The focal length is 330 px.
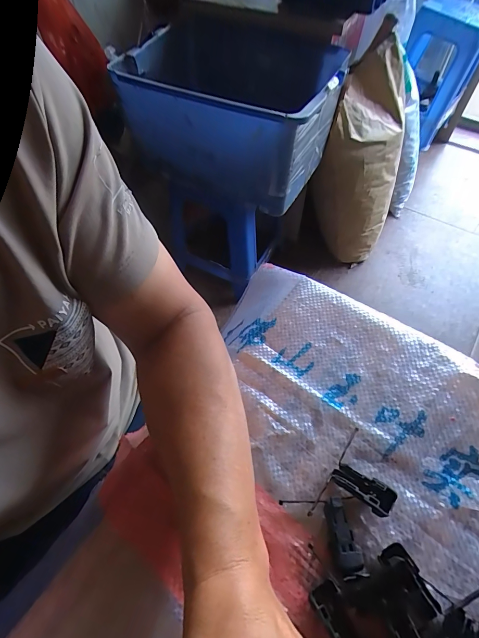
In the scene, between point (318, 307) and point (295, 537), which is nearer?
point (295, 537)

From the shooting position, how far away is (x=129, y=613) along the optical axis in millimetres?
240

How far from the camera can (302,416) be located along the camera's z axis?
30.8cm

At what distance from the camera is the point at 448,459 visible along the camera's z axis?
0.935 ft

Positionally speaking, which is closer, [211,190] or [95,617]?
[95,617]

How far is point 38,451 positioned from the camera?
287 millimetres

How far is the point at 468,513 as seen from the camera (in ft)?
0.86

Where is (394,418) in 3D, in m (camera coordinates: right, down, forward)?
(0.141, 0.091, 0.303)

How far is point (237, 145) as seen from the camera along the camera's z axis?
723 mm

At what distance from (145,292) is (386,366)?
9.49 inches

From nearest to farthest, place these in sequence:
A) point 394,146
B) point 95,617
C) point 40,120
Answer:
point 40,120 < point 95,617 < point 394,146

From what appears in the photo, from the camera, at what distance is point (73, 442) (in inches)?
12.51

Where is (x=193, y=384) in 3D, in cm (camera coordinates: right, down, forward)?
(-3.5, 5.1, 25.6)

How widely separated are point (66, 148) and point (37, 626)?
0.32m

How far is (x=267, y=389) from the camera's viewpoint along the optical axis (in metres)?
0.32

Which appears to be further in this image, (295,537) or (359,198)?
(359,198)

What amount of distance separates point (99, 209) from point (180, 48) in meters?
0.91

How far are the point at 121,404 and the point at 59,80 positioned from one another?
1.112 feet

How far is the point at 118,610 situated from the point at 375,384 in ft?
0.91

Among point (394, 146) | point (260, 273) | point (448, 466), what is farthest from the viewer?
point (394, 146)

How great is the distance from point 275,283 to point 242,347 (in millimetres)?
115

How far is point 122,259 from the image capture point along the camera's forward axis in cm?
23.4

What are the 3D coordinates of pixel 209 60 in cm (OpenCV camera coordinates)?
(-7.6, -65.6, 84.5)
